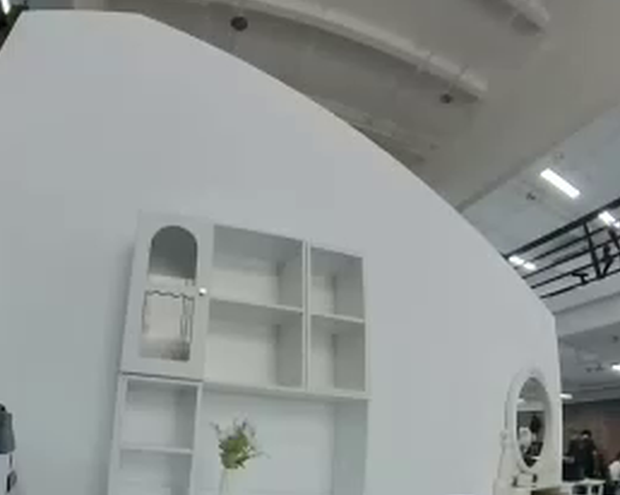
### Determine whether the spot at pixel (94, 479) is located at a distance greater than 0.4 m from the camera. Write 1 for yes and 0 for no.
1

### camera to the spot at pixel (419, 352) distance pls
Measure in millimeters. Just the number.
1971

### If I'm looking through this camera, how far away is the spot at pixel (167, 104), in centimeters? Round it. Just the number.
196

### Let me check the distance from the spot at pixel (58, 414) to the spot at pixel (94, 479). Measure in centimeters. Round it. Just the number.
30

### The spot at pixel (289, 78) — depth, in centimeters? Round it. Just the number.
466

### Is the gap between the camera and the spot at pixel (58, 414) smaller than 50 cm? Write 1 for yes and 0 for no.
0

